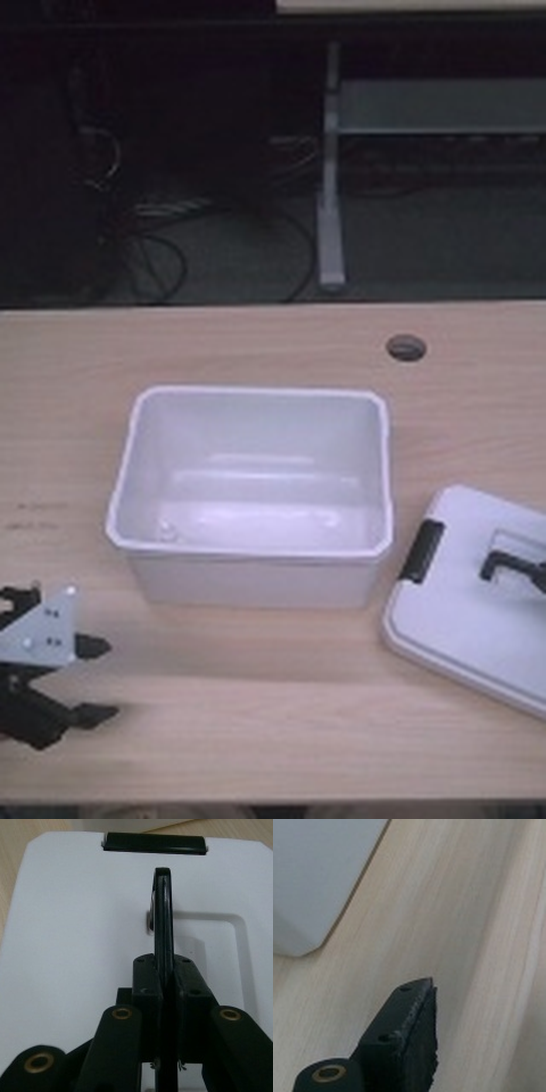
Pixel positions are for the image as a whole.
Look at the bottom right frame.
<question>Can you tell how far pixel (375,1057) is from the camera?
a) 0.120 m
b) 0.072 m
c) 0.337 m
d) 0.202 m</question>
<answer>b)</answer>
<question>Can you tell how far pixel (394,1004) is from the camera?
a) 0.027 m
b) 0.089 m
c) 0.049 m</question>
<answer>b)</answer>
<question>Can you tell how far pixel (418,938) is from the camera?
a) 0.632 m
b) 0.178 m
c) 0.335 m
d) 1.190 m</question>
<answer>b)</answer>
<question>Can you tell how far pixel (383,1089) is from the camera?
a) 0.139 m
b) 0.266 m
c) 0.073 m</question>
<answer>c)</answer>
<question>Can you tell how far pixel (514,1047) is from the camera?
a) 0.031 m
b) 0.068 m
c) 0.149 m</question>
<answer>c)</answer>
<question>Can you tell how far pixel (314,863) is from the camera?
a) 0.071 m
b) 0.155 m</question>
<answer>b)</answer>
